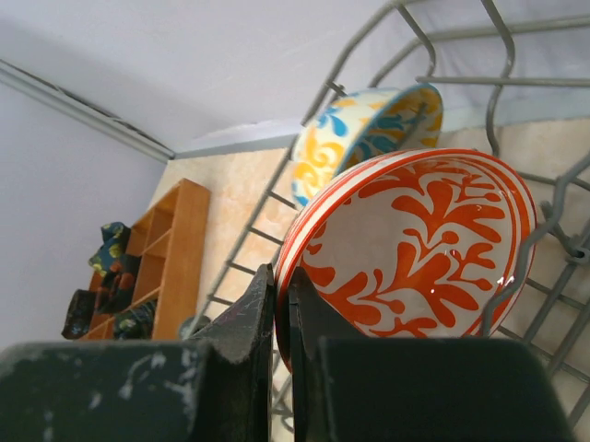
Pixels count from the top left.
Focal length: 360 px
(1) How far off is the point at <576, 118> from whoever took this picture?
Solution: 0.210 m
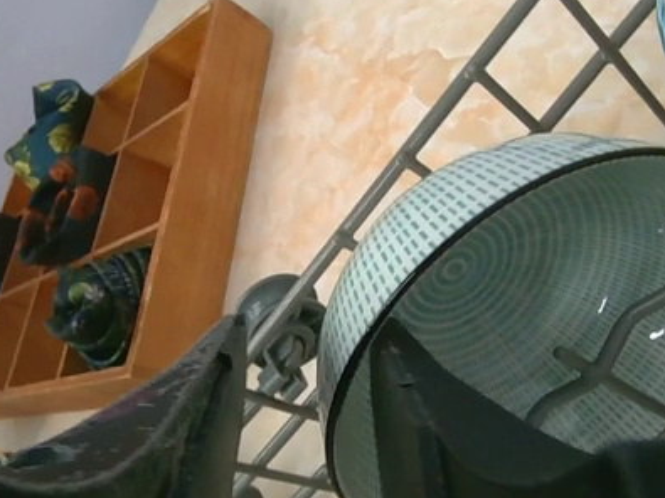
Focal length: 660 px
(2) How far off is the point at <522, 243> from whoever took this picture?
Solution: 0.170 m
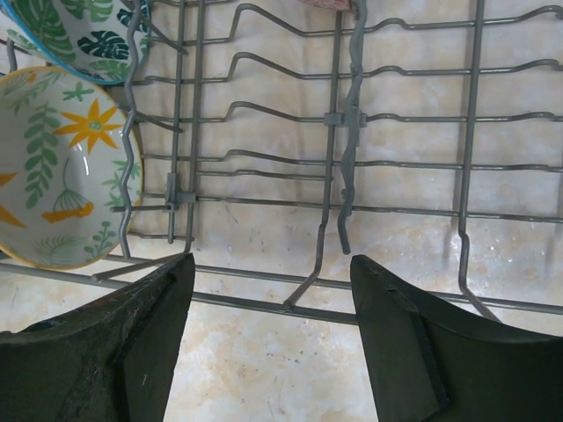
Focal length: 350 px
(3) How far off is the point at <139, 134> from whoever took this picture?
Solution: 0.273 m
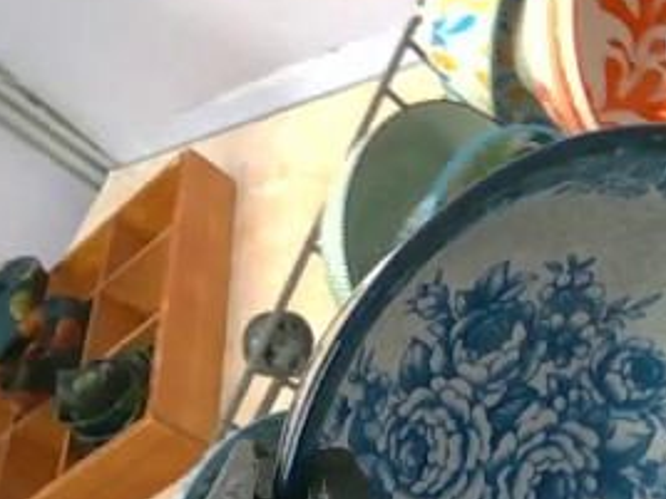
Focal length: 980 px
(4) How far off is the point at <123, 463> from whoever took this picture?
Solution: 0.561 m
